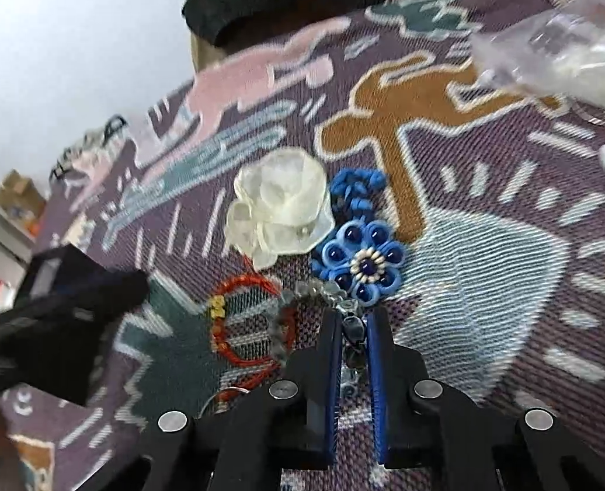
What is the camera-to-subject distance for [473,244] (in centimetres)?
15.6

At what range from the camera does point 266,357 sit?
0.179 meters

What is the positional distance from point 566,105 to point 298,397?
0.225 m

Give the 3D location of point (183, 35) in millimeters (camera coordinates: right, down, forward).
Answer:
(-594, -965, 1423)

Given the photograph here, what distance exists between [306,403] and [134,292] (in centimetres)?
10.7

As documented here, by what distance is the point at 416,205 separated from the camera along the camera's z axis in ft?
0.609

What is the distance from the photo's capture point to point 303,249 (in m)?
0.194

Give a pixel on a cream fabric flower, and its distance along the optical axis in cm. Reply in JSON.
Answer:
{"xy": [282, 206], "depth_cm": 20.3}

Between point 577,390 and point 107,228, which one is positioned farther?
point 107,228

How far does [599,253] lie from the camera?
0.121m

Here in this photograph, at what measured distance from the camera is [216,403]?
0.577 feet

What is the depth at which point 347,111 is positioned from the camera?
26.2 cm

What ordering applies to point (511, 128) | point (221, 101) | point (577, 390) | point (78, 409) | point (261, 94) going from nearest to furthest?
point (577, 390) → point (511, 128) → point (78, 409) → point (261, 94) → point (221, 101)

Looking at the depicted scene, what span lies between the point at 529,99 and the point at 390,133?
0.099 metres

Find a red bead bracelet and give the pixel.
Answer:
[253, 323]

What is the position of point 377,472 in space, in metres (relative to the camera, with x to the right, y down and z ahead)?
(0.027, 0.092, 0.122)

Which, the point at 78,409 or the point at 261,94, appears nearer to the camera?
the point at 78,409

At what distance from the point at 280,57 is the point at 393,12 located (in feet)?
0.438

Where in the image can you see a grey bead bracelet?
[314, 294]

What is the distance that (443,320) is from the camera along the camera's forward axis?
0.145 meters
